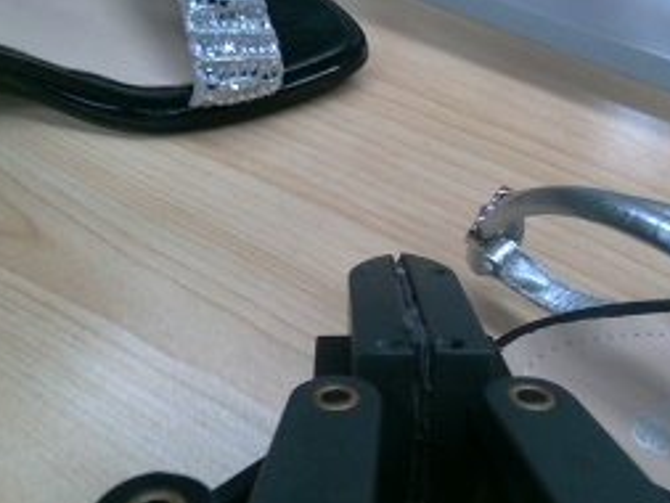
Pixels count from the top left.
Depth check: is point (157, 19) in front of point (35, 199) from the camera's point of view?
(A) No
(B) Yes
(A) No
what is distance of point (11, 64) to the camera
(A) 10 cm
(B) 33 cm
(C) 18 cm
(D) 60 cm
(C) 18 cm
9 cm — is point (239, 366) closer than that to the camera?
(A) No
(B) Yes
(A) No
